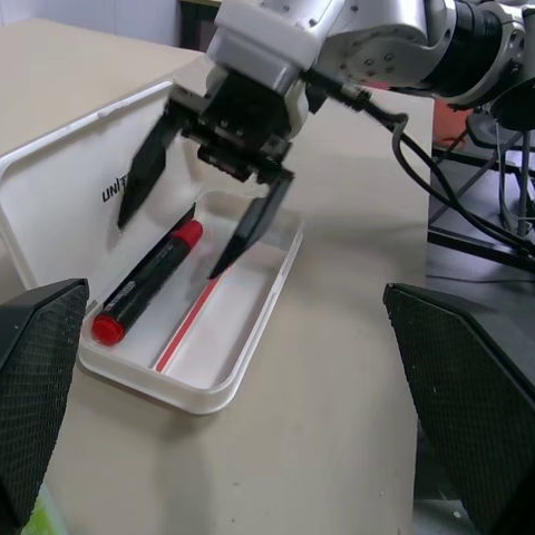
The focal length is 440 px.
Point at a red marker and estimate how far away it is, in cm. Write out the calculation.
Position in the image: (137, 290)
Edges: (136, 273), (158, 290)
Span in pixels = √((158 − 136)² + (290 − 273)²) = 28 px
Actual span ≈ 1.7 cm
Depth = focal length × actual span / span in pixels = 440 × 1.7 / 28 = 26.7 cm
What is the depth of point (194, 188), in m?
0.363
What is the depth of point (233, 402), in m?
0.225
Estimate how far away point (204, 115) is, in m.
0.237
